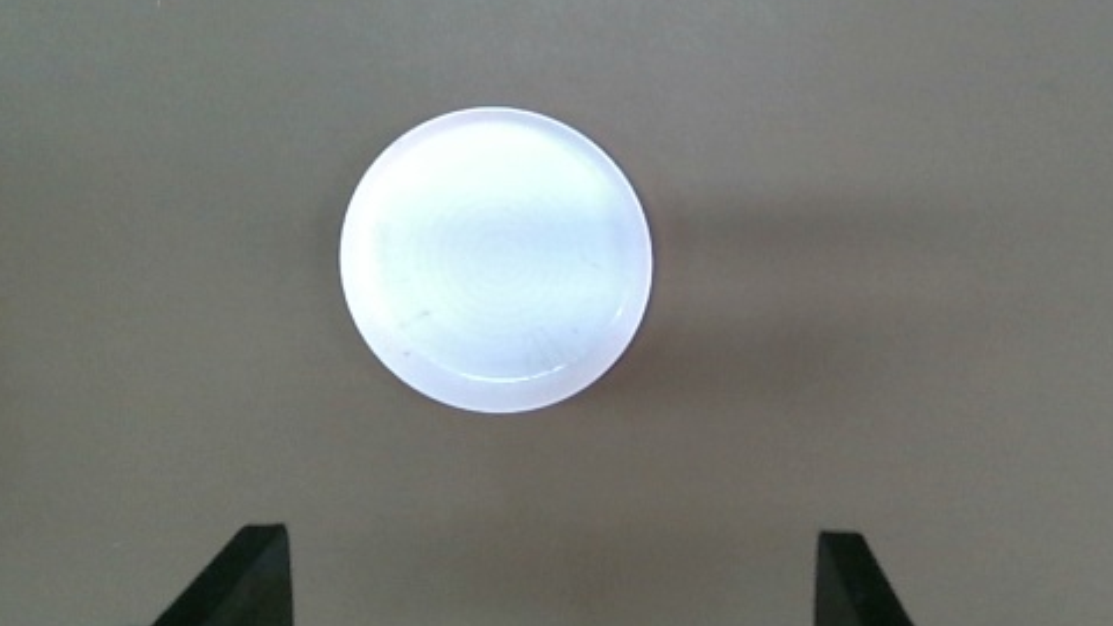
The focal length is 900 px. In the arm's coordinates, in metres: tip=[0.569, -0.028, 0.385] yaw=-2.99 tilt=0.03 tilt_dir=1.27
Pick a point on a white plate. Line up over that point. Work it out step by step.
White plate: pixel (497, 263)
Spot straight below the gripper: (603, 236)
Gap right in the picture ≈ -0.065 m
Gap up in the picture ≈ -0.015 m
Picture right, in the arm's axes = (cos(yaw), sin(yaw)) = (cos(-2.99), sin(-2.99)) = (-0.989, -0.151)
Picture up, in the arm's axes = (-sin(yaw), cos(yaw)) = (0.151, -0.989)
Move = gap right × picture right + gap up × picture up = -0.065 × (-0.989, -0.151) + (-0.015) × (0.151, -0.989) = (0.062, 0.025) m
New position = tip + move = (0.569, -0.028) + (0.062, 0.025) = (0.631, -0.003) m
Length of the move = √(0.062² + 0.025²) = 0.067 m
Already lined up (within 0.02 m)? 0.067 ≥ 0.02, so no
